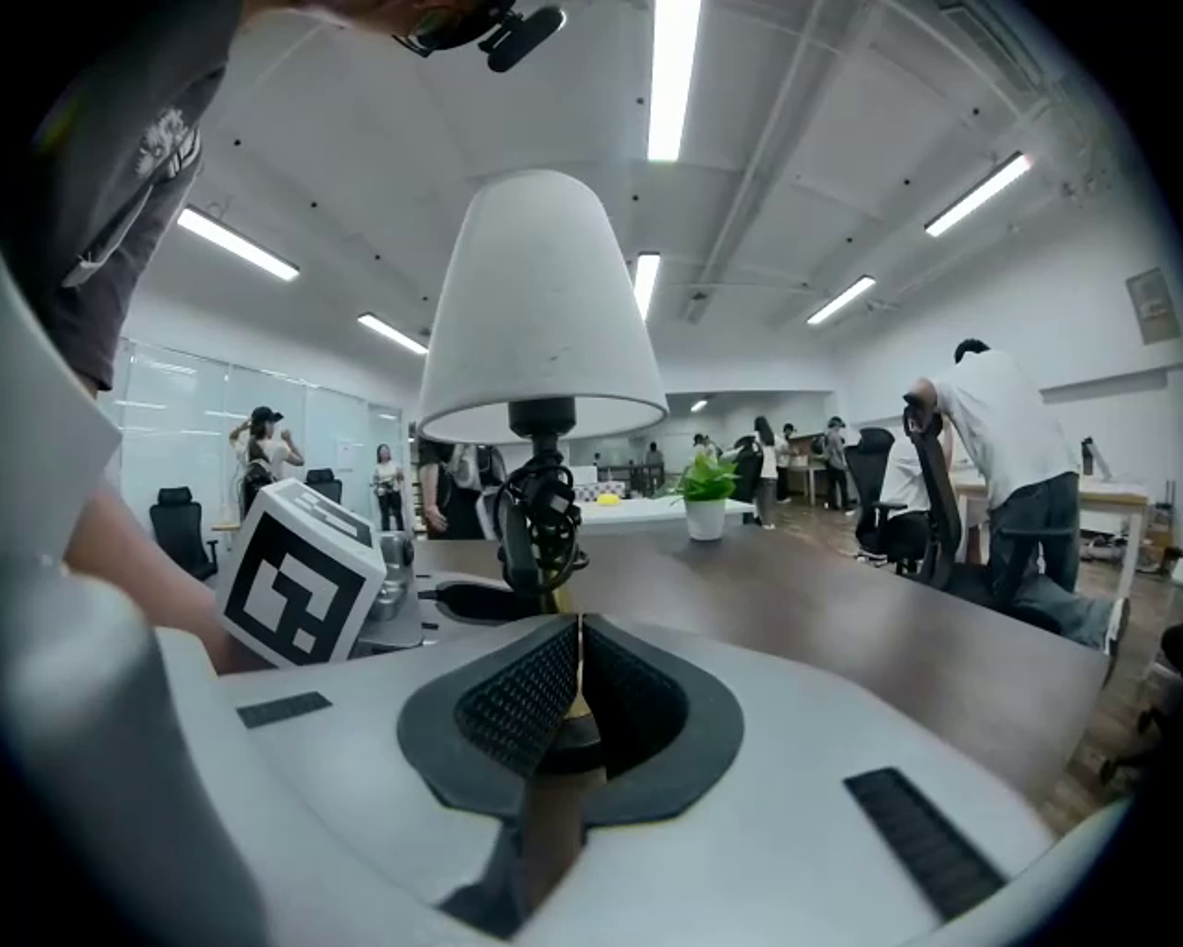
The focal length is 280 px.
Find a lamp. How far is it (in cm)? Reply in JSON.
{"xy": [540, 354], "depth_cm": 10.9}
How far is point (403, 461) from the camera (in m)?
4.139
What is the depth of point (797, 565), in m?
0.421
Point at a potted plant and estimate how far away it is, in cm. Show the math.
Location: (708, 481)
Edge pixels: (675, 491), (725, 504)
Size in pixels = sqrt((725 - 675)^2 + (504 - 491)^2) = 52 px
Real size: about 12.6 cm
Depth = focal length * real size / size in pixels = 280 * 12.6 / 52 = 67.8 cm
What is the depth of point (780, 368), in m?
3.742
